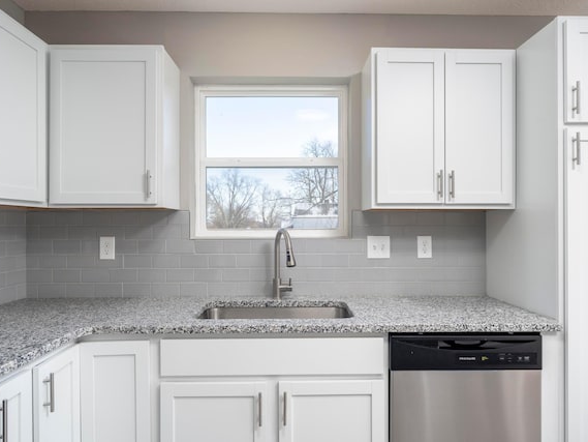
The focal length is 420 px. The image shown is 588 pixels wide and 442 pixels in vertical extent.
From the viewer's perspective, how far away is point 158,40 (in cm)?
236

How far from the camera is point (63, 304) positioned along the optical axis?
7.02ft

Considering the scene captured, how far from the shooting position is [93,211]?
235 cm

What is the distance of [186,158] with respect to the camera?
93.8 inches

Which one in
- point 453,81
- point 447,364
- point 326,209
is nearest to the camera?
point 447,364

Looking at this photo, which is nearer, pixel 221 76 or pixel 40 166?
pixel 40 166

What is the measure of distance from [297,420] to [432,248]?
1.22 m

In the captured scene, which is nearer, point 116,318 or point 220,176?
point 116,318

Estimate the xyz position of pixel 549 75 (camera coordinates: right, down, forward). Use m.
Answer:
(1.09, -0.62, 1.77)

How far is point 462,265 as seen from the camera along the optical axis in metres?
2.37

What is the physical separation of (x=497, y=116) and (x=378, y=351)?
4.14 ft

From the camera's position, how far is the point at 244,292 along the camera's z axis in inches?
93.3

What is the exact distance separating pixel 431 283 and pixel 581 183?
3.08 feet

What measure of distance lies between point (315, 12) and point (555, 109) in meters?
1.35

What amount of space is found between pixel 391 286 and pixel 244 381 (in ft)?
3.44

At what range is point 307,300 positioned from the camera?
88.4 inches

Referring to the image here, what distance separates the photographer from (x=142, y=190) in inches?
79.4

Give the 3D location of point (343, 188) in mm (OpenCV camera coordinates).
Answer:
(291, -188, 2452)

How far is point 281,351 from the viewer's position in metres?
1.69

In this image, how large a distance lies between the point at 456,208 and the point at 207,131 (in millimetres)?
1459

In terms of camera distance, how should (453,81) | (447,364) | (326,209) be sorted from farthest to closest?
(326,209) > (453,81) > (447,364)

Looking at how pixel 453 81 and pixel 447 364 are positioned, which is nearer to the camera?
pixel 447 364

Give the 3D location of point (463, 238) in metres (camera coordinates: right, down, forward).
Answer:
(0.96, 0.10, 2.37)
